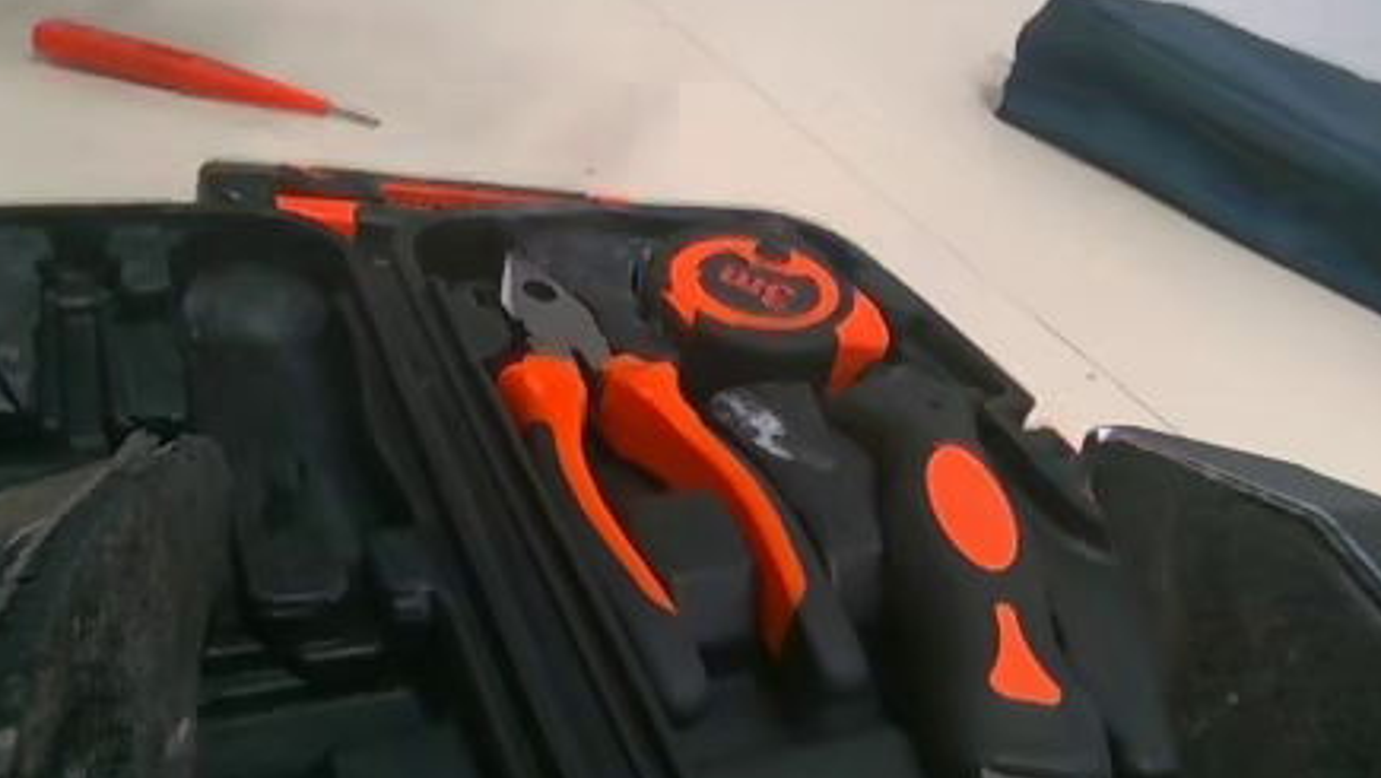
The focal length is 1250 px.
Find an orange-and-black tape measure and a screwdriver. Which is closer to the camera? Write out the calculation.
Orange-and-black tape measure: at (757, 306), depth ≈ 31.9 cm
Screwdriver: at (65, 42), depth ≈ 42.9 cm
Comparison: 31.9 < 42.9
Closer: orange-and-black tape measure
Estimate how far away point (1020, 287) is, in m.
0.426
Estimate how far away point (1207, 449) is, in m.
0.089
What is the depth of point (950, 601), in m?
0.234
